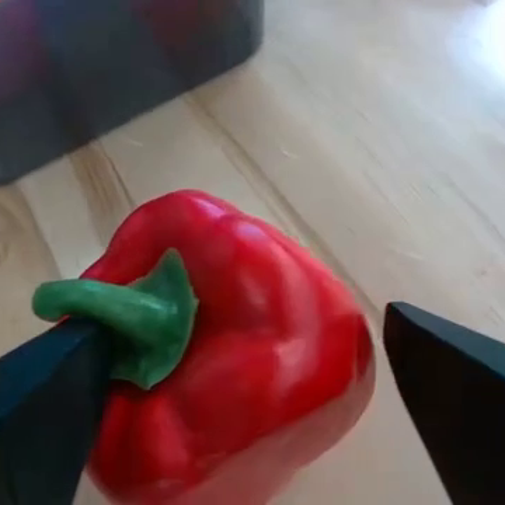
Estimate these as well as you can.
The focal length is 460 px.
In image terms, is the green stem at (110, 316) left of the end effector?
Yes.
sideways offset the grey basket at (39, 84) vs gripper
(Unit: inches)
The lateral move that lines the hand up with the grey basket at (39, 84) is 3.3 in left.
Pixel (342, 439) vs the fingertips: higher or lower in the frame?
Pixel (342, 439) is lower in the frame.
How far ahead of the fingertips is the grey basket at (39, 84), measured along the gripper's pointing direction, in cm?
The along-axis distance from the fingertips to the grey basket at (39, 84) works out to 10.4 cm.
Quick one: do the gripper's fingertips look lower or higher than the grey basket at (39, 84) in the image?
In the image, the gripper's fingertips appear lower than the grey basket at (39, 84).
